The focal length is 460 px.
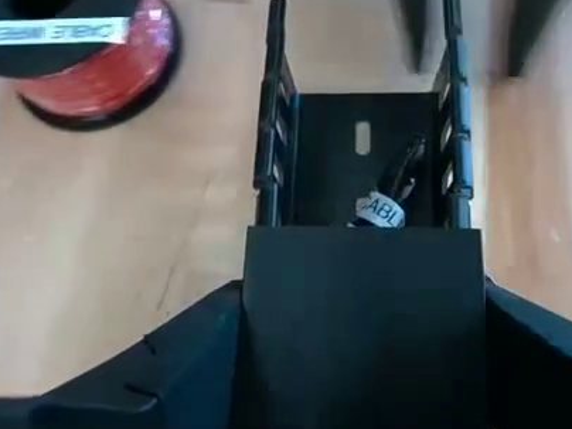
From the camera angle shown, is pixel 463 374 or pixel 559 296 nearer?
pixel 463 374

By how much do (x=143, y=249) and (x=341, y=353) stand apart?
9.0cm

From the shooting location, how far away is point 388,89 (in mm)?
159

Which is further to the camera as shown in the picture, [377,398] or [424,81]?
[424,81]

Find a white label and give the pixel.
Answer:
(380, 204)

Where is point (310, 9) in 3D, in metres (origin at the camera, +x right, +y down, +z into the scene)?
(0.010, -0.076, 0.173)

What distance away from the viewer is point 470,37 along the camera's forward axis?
0.160 m

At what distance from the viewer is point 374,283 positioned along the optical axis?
9.2 cm

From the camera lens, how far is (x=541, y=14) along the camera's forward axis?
0.141 meters

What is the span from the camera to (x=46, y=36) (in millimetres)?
146

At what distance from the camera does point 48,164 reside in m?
0.171

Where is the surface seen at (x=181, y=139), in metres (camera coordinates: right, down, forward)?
(-0.036, -0.026, 0.166)

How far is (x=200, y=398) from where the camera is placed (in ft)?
0.250

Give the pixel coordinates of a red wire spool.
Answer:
(60, 36)

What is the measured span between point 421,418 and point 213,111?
123 mm

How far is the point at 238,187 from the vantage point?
0.157 metres

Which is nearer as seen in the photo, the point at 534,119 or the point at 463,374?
the point at 463,374

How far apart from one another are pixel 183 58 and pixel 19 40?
0.051 m

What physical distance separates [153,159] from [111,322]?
56 millimetres
